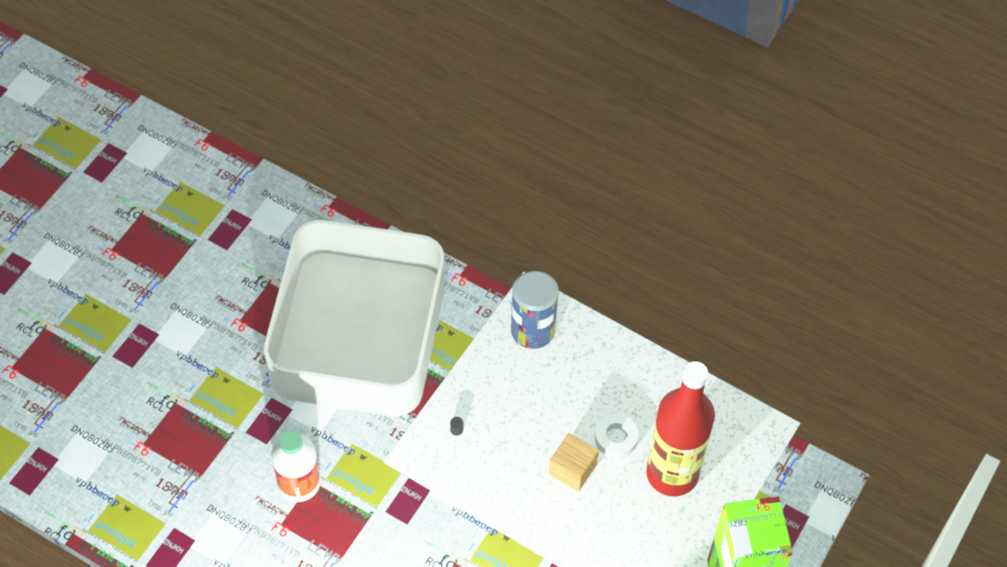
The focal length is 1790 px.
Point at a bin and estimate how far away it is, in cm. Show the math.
Location: (356, 318)
Edge pixels: (340, 407), (368, 226)
Size in pixels = √((368 − 340)² + (407 − 226)²) = 183 px
Physical size ≈ 27.6 cm
Depth = focal length × physical size / size in pixels = 1790 × 27.6 / 183 = 270.0 cm
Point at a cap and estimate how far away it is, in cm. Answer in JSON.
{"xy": [457, 426], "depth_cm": 255.1}
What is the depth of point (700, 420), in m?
2.354
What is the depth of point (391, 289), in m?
2.691
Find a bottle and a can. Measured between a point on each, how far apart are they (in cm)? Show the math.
Bottle: at (295, 466), depth ≈ 243.0 cm
Can: at (534, 309), depth ≈ 254.2 cm
Gap across the image ≈ 38.7 cm
Depth gap = 254.2 − 243.0 = 11.2 cm
Total distance = √(gap across the image² + depth gap²) = √(38.7² + 11.2²) = 40.3 cm
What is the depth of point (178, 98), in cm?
395.4
